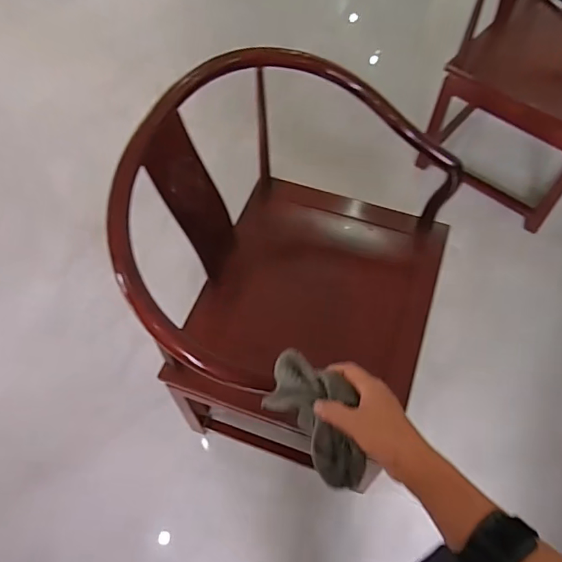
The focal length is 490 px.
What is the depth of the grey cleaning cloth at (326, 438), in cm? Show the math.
Edge pixels: (275, 361), (365, 468)
Real size ≈ 14.7 cm
Size in pixels = √((365 − 275)² + (468 − 361)²) = 140 px
Distance = focal length × real size ÷ size in pixels = 490 × 14.7 ÷ 140 = 51.5 cm
